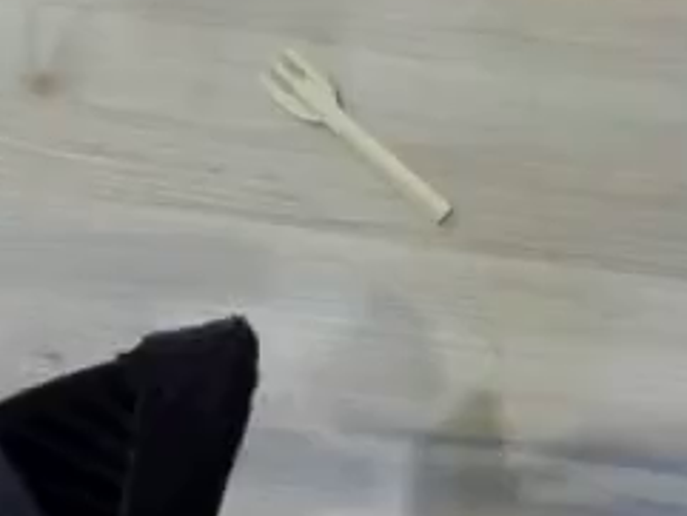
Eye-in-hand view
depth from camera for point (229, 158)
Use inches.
19.9 inches

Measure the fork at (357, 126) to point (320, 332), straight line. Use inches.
3.9 inches

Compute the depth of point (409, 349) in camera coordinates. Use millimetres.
479 millimetres

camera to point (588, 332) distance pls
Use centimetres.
47.0 centimetres

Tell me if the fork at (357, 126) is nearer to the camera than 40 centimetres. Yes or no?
no

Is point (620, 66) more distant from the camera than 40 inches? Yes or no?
no

